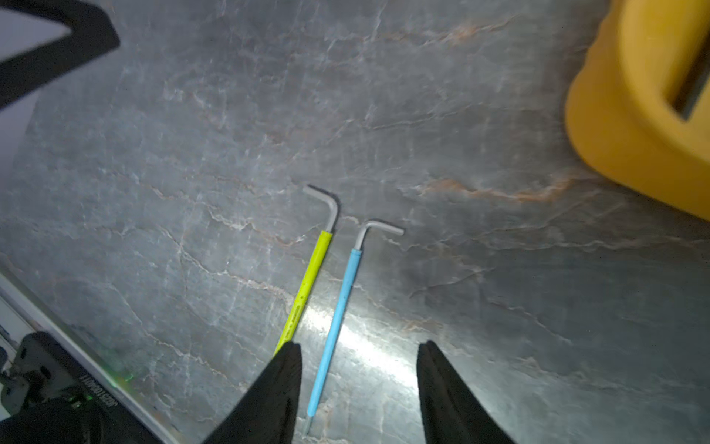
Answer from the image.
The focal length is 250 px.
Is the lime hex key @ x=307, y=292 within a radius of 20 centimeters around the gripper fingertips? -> yes
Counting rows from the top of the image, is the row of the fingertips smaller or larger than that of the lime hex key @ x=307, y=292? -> larger
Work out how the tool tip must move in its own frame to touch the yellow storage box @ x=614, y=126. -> 10.4 centimeters right, 7.4 centimeters up, 4.3 centimeters forward
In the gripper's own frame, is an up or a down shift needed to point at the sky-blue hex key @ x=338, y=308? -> down
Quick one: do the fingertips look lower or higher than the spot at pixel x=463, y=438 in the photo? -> higher
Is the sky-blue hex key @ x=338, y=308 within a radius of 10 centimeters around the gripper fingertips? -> yes
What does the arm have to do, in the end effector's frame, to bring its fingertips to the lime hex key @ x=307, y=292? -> 3.4 centimeters left, 3.5 centimeters down, 7.3 centimeters forward
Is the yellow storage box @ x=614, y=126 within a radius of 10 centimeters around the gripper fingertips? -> no
